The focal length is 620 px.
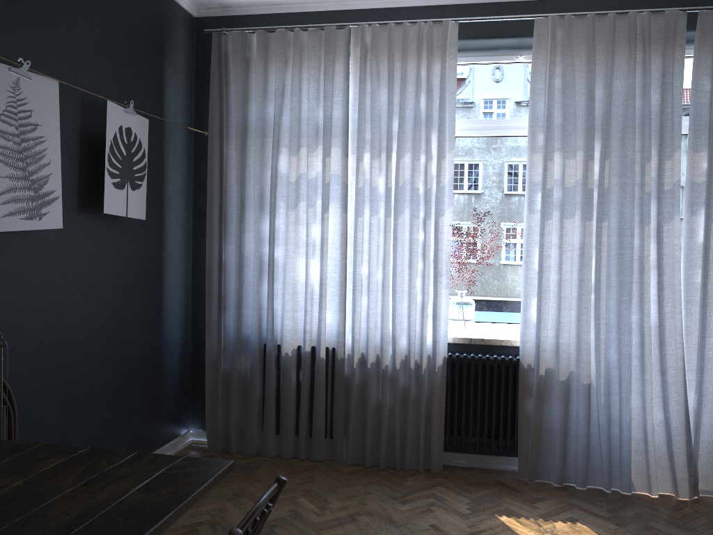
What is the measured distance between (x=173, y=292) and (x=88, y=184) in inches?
43.5

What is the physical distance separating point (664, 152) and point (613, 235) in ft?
1.75

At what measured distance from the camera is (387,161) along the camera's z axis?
381 centimetres

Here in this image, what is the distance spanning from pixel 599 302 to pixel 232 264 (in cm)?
229

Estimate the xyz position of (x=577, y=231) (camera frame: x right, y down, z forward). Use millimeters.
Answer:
(1310, -271, 3659)

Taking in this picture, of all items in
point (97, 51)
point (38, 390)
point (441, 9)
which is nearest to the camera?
point (38, 390)

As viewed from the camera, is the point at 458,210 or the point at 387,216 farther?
the point at 458,210

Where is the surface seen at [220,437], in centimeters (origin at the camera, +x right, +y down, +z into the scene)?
(-91, 106, 412)

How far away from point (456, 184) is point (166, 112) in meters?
1.94

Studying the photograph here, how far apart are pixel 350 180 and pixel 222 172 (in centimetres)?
86

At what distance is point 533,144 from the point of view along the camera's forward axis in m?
3.68

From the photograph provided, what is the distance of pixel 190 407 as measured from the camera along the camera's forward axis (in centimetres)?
435

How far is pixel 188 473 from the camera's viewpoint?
68.5 inches

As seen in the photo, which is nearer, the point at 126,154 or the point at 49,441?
the point at 49,441

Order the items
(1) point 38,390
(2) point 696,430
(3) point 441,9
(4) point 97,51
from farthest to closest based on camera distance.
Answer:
(3) point 441,9, (2) point 696,430, (4) point 97,51, (1) point 38,390

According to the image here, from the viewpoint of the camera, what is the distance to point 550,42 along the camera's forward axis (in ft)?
11.8

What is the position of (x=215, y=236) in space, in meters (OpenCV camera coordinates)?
(-0.93, -0.27, 4.09)

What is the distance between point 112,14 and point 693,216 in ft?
11.2

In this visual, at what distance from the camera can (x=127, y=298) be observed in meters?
3.53

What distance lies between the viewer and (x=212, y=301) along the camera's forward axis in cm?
410

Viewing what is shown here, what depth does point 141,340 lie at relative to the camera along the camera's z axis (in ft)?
12.1

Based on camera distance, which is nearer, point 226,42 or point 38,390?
point 38,390

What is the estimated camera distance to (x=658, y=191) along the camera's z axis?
11.5 feet
